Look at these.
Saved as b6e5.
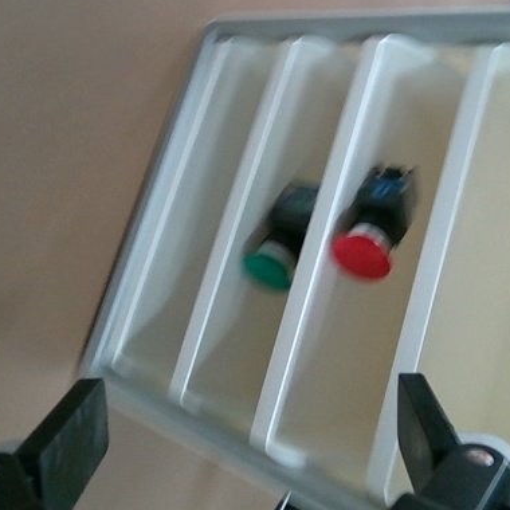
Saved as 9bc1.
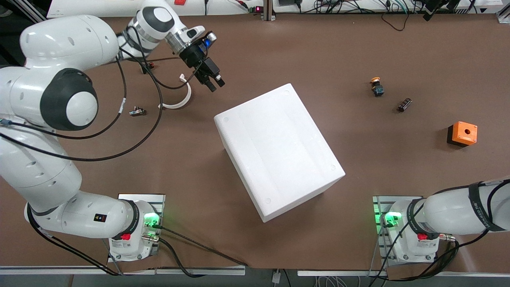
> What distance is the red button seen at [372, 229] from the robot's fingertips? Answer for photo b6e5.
Estimated at 165 mm.
